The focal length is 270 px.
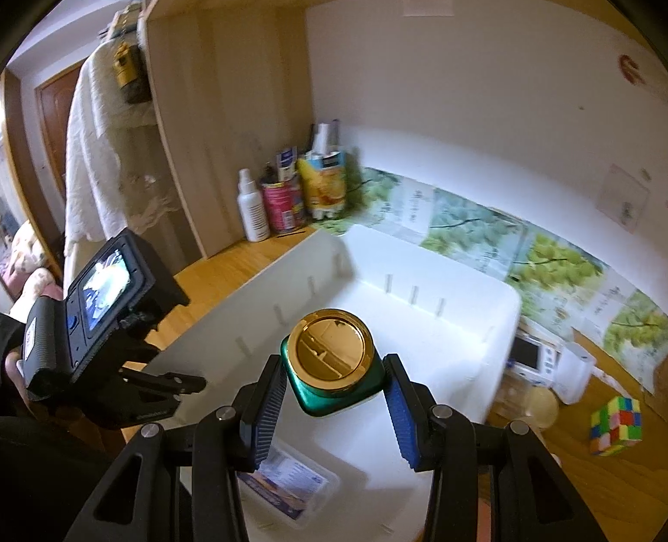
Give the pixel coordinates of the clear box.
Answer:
[287, 483]

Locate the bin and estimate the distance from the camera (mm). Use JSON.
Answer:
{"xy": [440, 354], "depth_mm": 286}

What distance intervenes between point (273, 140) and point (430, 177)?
295 millimetres

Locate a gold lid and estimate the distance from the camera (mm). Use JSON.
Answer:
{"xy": [331, 354], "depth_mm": 91}

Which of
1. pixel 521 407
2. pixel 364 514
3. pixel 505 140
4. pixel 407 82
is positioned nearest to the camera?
pixel 364 514

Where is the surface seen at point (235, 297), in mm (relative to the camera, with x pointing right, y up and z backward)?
(-100, -26, -256)

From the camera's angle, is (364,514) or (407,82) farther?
(407,82)

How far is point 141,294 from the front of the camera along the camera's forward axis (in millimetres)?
120

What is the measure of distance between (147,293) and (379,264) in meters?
0.28

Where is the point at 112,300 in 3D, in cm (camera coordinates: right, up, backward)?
(-13.1, -1.4, -11.7)

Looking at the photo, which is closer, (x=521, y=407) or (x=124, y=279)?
(x=124, y=279)

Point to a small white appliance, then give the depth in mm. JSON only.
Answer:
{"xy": [534, 354], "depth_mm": 241}

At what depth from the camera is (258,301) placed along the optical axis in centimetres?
28.5

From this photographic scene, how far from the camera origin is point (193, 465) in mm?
46

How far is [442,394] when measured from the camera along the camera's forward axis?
0.25 m

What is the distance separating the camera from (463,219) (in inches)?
15.83

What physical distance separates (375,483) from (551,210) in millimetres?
404

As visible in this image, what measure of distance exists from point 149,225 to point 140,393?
1.256 ft

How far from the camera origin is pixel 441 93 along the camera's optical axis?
0.31m

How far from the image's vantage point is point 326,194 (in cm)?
49.2

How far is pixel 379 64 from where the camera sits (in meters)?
0.34

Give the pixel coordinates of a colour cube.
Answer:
[616,426]
